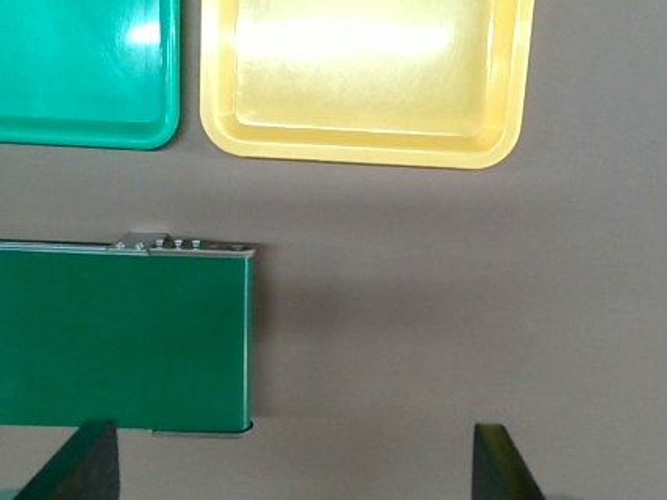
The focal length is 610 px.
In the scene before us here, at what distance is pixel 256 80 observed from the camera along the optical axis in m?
0.511

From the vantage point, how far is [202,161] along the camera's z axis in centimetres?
52.8

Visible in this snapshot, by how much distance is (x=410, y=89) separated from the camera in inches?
20.20

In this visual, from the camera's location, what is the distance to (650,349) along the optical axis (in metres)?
0.570

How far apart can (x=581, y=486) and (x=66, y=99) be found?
60.5 cm

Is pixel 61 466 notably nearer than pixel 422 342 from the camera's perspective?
Yes

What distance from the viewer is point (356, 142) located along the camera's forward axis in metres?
0.509

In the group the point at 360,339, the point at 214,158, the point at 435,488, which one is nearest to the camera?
the point at 214,158

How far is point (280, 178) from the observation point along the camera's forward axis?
53.2 cm

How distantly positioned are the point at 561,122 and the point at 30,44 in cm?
46.1

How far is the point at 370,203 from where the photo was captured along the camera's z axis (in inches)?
21.14

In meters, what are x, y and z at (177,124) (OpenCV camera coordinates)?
(-0.131, -0.106, 0.503)

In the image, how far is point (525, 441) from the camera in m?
0.592

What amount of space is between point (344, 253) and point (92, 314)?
0.216m

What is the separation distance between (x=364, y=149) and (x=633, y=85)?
24.2 centimetres

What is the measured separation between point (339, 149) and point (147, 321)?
209 millimetres

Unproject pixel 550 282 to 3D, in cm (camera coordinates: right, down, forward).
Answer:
(20.0, 2.9, 55.5)

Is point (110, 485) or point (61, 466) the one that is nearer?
point (61, 466)

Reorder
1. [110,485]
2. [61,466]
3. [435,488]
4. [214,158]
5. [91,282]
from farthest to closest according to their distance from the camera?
1. [435,488]
2. [214,158]
3. [91,282]
4. [110,485]
5. [61,466]

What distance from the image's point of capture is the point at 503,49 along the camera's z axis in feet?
1.621

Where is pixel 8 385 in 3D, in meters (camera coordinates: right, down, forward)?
(-0.265, 0.110, 0.500)

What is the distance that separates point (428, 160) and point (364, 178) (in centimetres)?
6.0

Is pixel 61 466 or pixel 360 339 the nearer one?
pixel 61 466
